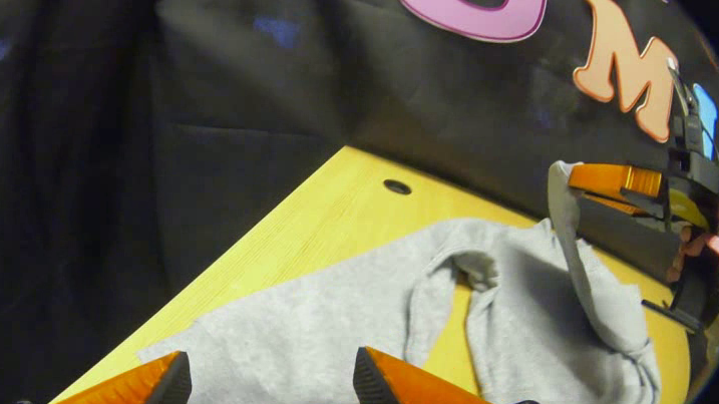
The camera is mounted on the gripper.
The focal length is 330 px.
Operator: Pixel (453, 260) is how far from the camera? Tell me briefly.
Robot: Pixel (453, 260) sits about 37.0 cm away.
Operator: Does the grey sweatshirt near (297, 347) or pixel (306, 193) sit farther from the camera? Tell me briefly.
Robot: Looks like pixel (306, 193).
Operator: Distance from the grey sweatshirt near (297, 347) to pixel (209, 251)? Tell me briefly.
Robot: Somewhere around 58.0 cm.
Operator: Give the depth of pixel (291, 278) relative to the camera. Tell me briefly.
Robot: Somewhere near 27.9 cm.
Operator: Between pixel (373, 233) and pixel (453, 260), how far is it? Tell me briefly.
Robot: That's roughly 10.6 cm.
